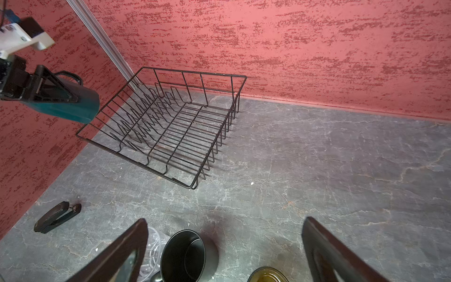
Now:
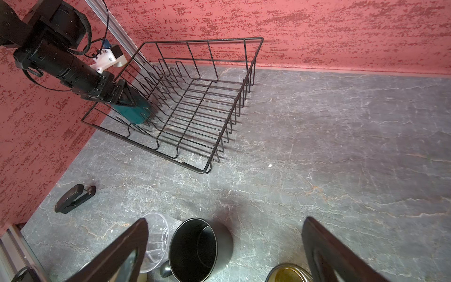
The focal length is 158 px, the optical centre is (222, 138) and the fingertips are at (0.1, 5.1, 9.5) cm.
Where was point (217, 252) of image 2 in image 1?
[205, 262]
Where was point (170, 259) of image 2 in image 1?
[162, 270]
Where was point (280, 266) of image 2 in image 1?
[259, 270]
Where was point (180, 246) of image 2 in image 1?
[171, 258]
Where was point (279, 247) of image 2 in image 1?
[259, 257]
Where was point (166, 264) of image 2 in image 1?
[156, 275]
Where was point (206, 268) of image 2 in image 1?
[192, 280]
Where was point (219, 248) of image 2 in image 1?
[206, 259]
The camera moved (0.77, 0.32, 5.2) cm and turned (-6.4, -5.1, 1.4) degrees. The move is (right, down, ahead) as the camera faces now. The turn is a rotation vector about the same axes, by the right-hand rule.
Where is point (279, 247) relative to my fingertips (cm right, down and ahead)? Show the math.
In image 1: (259, 257)
Lens distortion: small, but non-square pixels can throw off triangulation
Depth ≈ 28.7 cm
Right of the camera ≈ 10.4 cm
Down from the camera ≈ 18.6 cm
From the fingertips = (right, down, depth) − fingertips = (10.4, 18.6, 28.7) − (0.1, 5.1, 9.5) = (10.3, 13.5, 19.2) cm
If I closed now, would that point be between the fingertips? no
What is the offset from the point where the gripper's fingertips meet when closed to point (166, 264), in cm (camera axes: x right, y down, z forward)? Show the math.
In image 1: (156, 275)
Lens distortion: small
Corrected for the turn = (156, 275) rotated by (6.4, 5.1, -1.4) degrees = (179, 245)
Disparity in y = 245 − 264 = -19 px
Pixels from centre = 245 − 138 = 107 px
Depth = (focal length × move down − pixels from centre × move ahead) ÷ disparity = (158 × 0.32 − 107 × 5.2) ÷ (-19) = (50.56 − 556.4) ÷ (-19) = -505.84 ÷ (-19) = 26.6 cm
Right of the camera ≈ -9.5 cm
Down from the camera ≈ 19.8 cm
From the fingertips = (right, down, depth) − fingertips = (-9.5, 19.8, 26.6) − (0.1, 5.1, 9.5) = (-9.6, 14.7, 17.1) cm
If I closed now, would that point be between the fingertips? no
